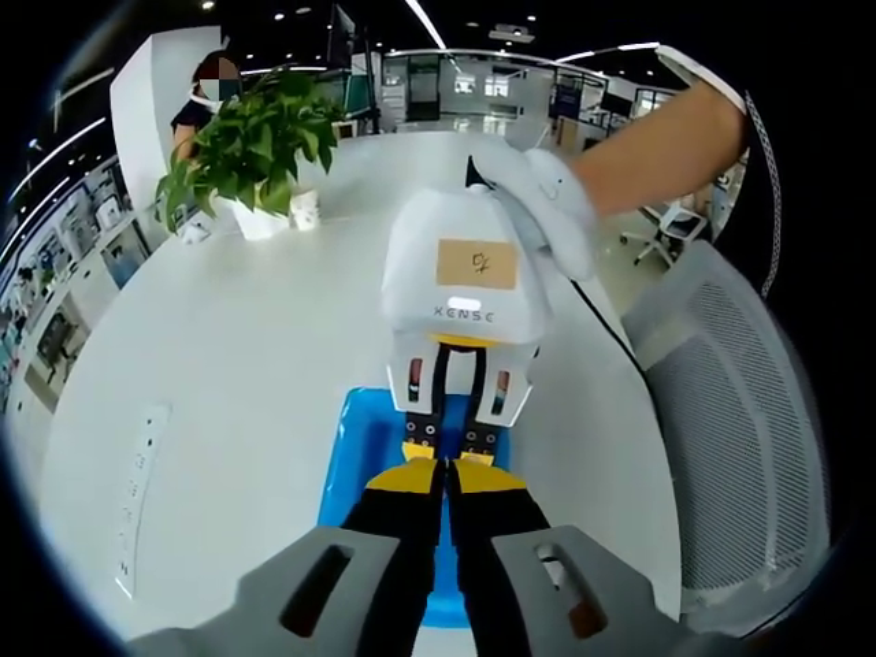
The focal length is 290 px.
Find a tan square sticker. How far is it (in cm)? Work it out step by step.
Position in the image: (472, 263)
Edges: (438, 261), (516, 266)
Apparent size = √((516 − 438)² + (266 − 261)²) = 78 px
Actual size ≈ 2.5 cm
Distance from the camera = focal length × actual size ÷ apparent size = 290 × 2.5 ÷ 78 = 9.3 cm
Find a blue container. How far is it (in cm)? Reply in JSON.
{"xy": [370, 437], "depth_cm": 23.1}
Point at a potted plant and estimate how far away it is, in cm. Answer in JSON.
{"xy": [241, 170], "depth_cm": 33.3}
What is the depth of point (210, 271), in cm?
42.6
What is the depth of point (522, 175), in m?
0.082
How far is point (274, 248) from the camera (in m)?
0.462
